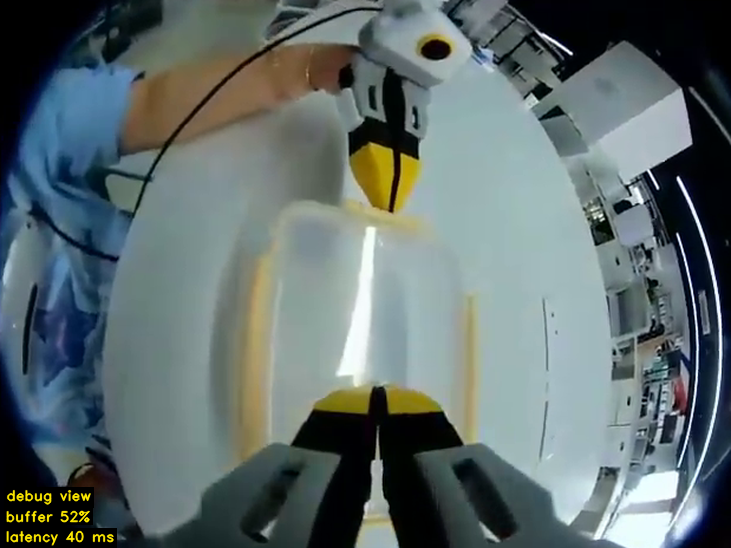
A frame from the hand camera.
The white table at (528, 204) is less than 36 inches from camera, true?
Yes

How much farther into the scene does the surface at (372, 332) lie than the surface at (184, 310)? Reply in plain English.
Around 2.3 inches deeper.

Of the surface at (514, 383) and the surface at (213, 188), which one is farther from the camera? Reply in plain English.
The surface at (514, 383) is the more distant one.

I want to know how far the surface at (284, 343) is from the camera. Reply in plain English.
The surface at (284, 343) sits about 7.3 inches away.

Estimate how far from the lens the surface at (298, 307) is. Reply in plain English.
That's 7.8 inches.

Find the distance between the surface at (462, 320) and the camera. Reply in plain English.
About 10.3 inches from the camera.

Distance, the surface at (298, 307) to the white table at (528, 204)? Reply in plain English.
About 19.5 inches, straight-line.

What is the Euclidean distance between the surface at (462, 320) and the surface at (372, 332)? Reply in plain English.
It comes to 4.4 inches.

